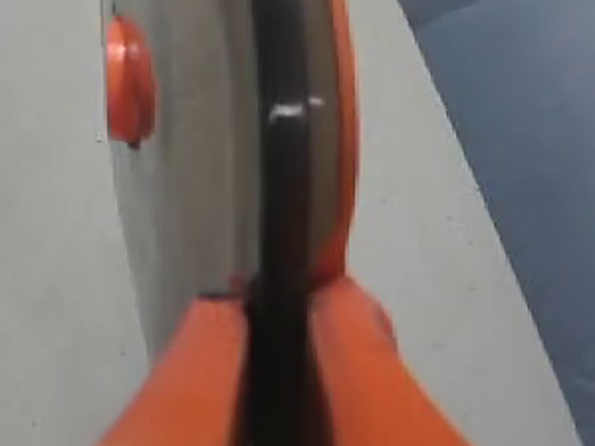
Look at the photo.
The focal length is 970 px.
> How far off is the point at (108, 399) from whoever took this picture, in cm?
40.5 cm
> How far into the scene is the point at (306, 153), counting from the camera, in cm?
10.4 cm
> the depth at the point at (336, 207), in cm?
10.8 cm
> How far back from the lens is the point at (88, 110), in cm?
42.1 cm
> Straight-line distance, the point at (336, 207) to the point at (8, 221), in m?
0.307 m
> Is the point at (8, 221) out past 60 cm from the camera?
nope
